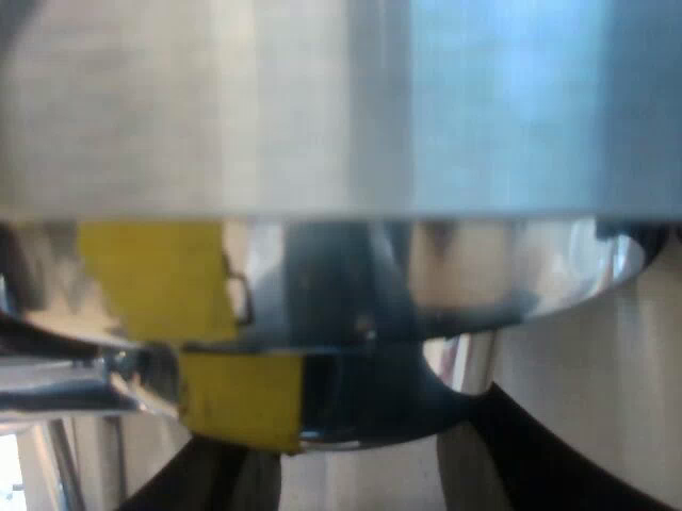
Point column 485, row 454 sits 0.082 m from the camera.
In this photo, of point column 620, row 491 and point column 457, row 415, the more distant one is point column 457, row 415.
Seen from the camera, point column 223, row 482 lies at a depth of 0.075 m.
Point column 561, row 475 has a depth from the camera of 0.071 m.
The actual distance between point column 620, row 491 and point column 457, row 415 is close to 0.025 m.
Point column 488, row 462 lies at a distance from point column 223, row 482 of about 0.032 m.
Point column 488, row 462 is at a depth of 0.081 m.
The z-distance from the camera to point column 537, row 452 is 0.076 m.
